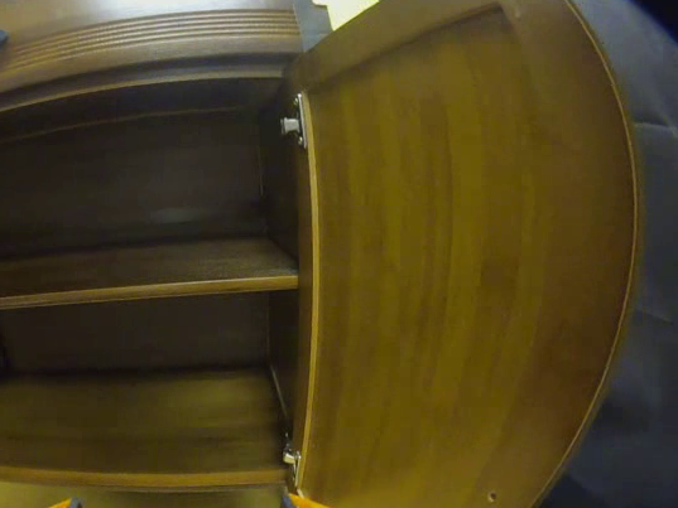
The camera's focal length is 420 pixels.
Looking at this photo, what's the depth of the shoe cabinet near 116,27? A rough figure will do. Spell it out.
Two hundred sixty-eight millimetres

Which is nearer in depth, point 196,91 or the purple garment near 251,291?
Can't see any purple garment

Give me the range from the camera to point 206,422. A rough figure will do. Spell it out.
Five hundred nine millimetres

Find the real distance, not the image one, between point 123,125 and point 333,223. A rough figure will do. Spell it out.
Four hundred seventy millimetres

